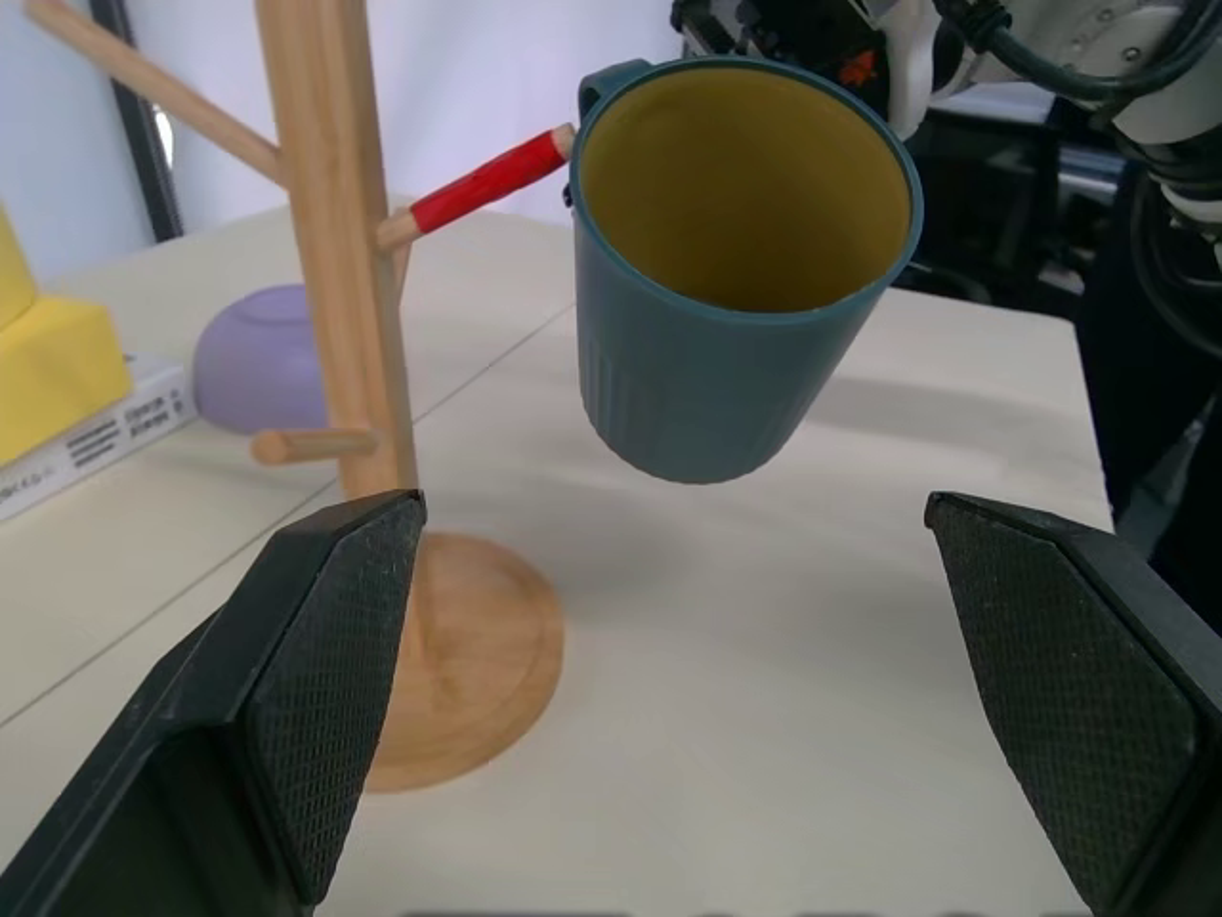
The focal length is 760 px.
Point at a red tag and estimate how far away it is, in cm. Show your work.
Pixel: (480, 182)
Edges: (413, 220), (558, 148)
Span in the image = √((558 - 413)² + (220 - 148)²) = 162 px
Actual span ≈ 4.4 cm
Distance = focal length × actual span / span in the image = 760 × 4.4 / 162 = 20.6 cm
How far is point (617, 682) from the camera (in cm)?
29.7
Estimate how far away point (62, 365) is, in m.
0.365
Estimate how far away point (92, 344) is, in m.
0.376
